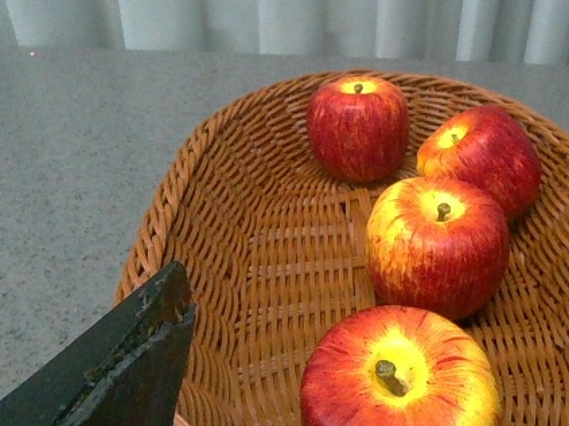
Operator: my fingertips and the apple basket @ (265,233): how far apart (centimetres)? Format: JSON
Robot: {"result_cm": 24}
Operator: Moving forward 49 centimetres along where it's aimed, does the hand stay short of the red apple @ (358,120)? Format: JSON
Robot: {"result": false}
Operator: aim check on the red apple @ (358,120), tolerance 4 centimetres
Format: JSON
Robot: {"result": false}
